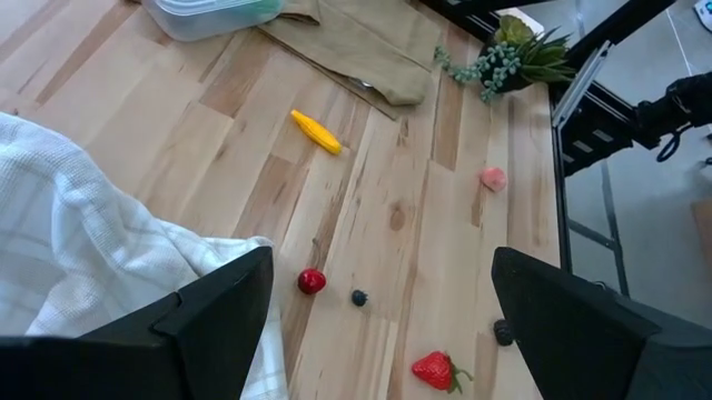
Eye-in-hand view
1. If only the gripper can move, must it move right to line up with the red berry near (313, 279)? (yes/no)
No
2. Judging by the image, which way, down or up, should the yellow banana go to reach the red berry?
Down
3. If the goal is to move the gripper away from the yellow banana, is the correct sideways direction left or right?
Right
